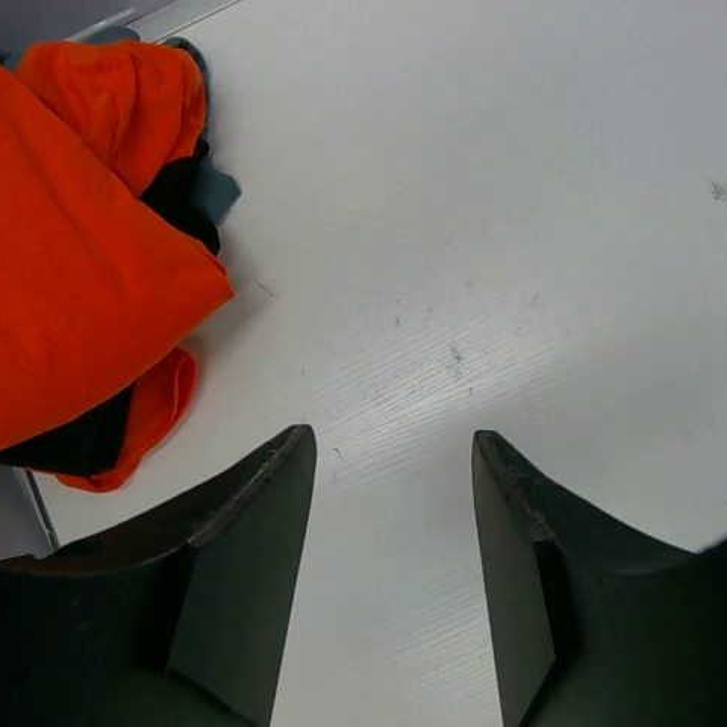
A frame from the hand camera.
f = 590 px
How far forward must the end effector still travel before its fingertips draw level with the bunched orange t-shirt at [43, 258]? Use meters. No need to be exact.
Roughly 0.13 meters
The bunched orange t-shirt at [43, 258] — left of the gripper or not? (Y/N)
Y
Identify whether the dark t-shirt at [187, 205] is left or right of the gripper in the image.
Left
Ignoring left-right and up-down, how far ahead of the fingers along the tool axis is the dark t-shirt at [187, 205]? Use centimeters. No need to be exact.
Roughly 22 centimeters
